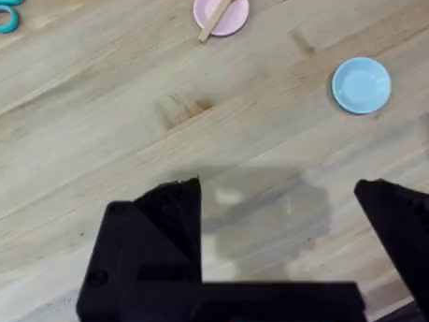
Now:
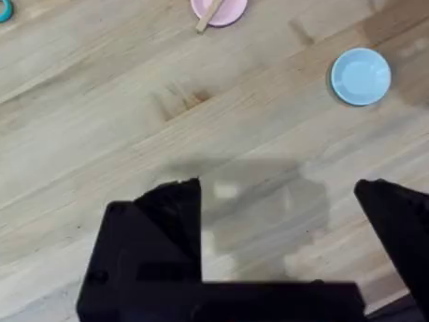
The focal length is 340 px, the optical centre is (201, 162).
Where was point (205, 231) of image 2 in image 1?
[206, 236]
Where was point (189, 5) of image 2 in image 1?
[191, 15]
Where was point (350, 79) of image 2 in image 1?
[350, 87]
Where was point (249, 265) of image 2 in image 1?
[251, 272]
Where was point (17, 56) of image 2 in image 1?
[22, 65]
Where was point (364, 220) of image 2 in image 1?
[366, 226]
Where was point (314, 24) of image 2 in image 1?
[315, 34]
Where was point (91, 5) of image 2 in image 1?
[95, 15]
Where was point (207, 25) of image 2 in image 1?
[210, 35]
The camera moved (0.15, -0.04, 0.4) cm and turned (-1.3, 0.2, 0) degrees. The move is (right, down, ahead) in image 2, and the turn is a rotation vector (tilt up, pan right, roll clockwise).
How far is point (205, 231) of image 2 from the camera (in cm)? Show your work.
Match in image 1: (206, 236)
Lens distortion: small
With the camera's turn undone = (206, 236) rotated by (1.3, -0.2, 0) degrees = (205, 228)
Disparity in y = 228 - 231 = -3 px, too small to triangulate
Estimated depth: about 47.0 cm
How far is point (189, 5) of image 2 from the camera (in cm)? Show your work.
Match in image 1: (191, 15)
Lens distortion: small
With the camera's turn undone = (191, 15) rotated by (1.3, -0.2, 0) degrees = (190, 6)
Disparity in x = 190 - 189 = 1 px, too small to triangulate
Estimated depth: about 49.2 cm
